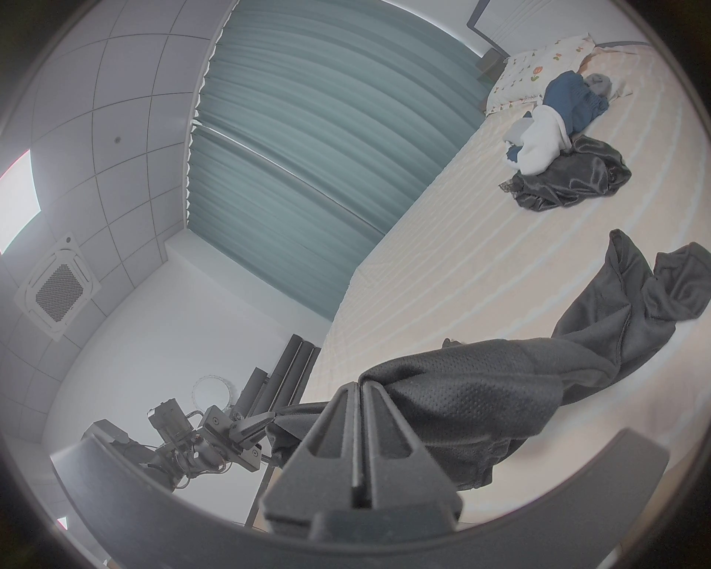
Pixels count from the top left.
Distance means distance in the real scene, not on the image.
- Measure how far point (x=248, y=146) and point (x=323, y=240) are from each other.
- roughly 4.1 feet
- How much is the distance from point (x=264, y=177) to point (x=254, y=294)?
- roughly 5.2 feet
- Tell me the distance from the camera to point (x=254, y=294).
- roughly 8.3 feet
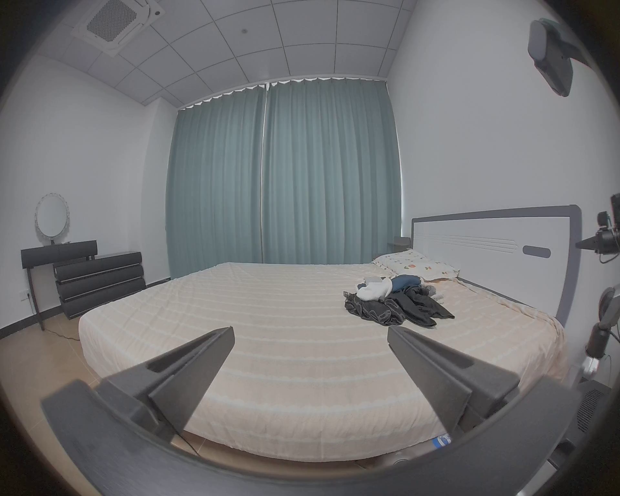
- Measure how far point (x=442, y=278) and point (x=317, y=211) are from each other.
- roughly 4.7 feet
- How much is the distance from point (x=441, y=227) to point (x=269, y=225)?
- roughly 5.8 feet
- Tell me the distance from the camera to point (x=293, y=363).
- roughly 1.2 feet
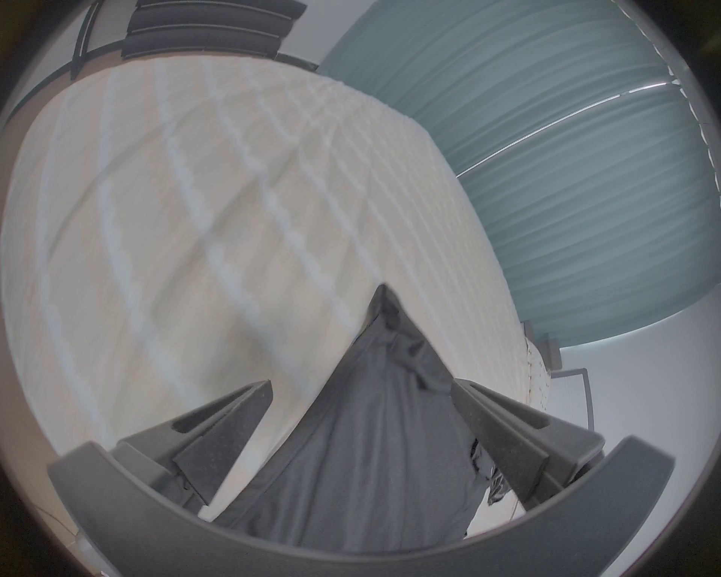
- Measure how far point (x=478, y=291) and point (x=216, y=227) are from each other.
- roughly 2.1 feet
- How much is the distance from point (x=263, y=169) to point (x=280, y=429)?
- roughly 0.8 feet
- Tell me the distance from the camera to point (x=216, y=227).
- roughly 0.5 feet
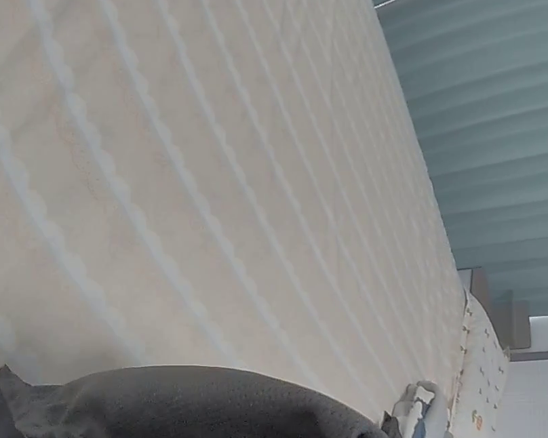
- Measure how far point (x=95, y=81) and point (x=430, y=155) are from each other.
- roughly 4.7 feet
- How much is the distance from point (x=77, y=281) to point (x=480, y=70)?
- roughly 4.9 feet
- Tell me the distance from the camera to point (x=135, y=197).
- roughly 1.1 feet
